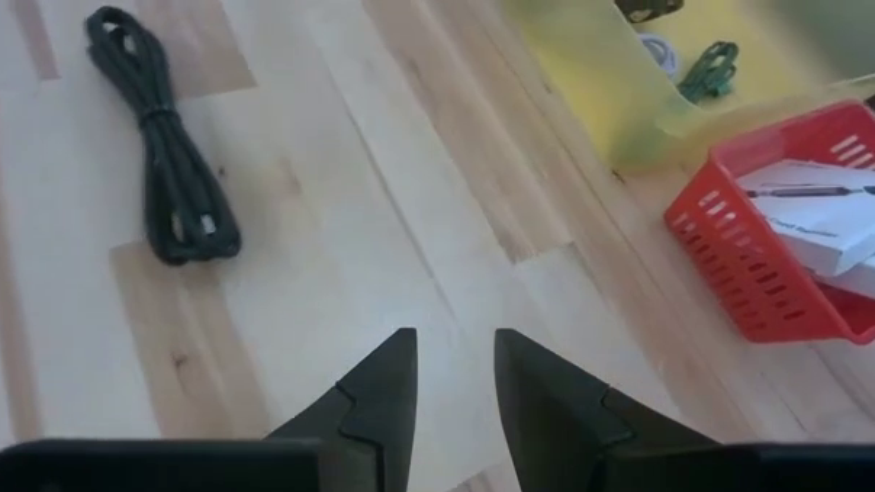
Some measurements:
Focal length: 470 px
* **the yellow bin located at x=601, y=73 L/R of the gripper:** Right
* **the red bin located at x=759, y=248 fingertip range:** 21.0 cm
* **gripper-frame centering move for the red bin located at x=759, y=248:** 16.5 cm right, 2.0 cm down
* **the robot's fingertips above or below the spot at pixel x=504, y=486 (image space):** Above
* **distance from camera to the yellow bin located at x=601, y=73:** 28.0 cm
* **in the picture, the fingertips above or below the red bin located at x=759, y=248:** Below
